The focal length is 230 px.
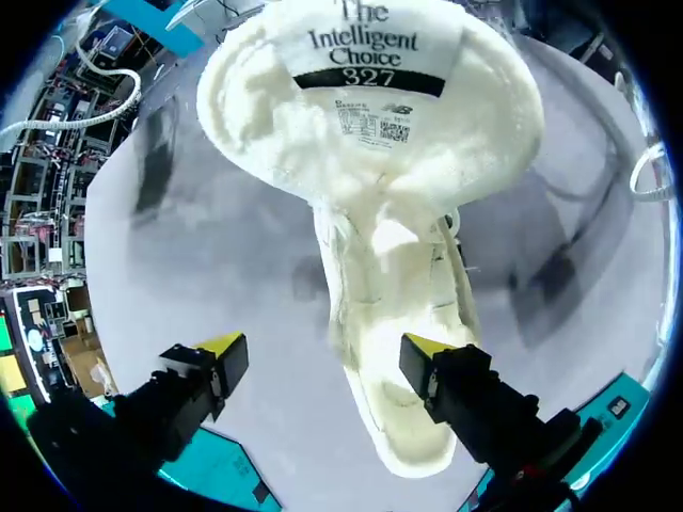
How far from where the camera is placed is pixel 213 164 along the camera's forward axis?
0.23 meters

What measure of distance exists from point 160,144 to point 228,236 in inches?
9.38

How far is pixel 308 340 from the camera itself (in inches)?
8.30

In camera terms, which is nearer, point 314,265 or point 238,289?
point 314,265

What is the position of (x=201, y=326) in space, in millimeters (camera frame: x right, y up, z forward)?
(-170, -92, 244)

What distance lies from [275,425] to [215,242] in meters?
0.24

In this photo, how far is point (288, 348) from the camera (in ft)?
0.71

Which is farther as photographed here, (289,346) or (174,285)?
(174,285)

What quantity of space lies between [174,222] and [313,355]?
24.5 centimetres

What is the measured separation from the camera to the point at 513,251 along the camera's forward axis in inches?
6.38

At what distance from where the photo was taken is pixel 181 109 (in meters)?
0.24

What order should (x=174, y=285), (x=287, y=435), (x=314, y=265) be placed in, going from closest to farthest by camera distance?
(x=314, y=265) → (x=287, y=435) → (x=174, y=285)

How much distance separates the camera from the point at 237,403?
241 mm

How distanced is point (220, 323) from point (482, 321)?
0.925ft

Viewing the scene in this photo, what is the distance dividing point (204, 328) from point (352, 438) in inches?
9.09

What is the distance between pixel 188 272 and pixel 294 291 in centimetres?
15.1

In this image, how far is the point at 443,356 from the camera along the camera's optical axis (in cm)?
7.0

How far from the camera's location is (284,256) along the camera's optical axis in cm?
21.2

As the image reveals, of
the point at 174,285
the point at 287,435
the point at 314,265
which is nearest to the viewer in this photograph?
the point at 314,265

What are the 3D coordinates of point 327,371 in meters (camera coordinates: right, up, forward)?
(-0.007, -0.118, 0.208)

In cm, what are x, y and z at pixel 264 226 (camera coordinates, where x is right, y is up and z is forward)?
(-6.9, 2.8, 21.5)

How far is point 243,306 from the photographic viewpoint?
0.741 ft
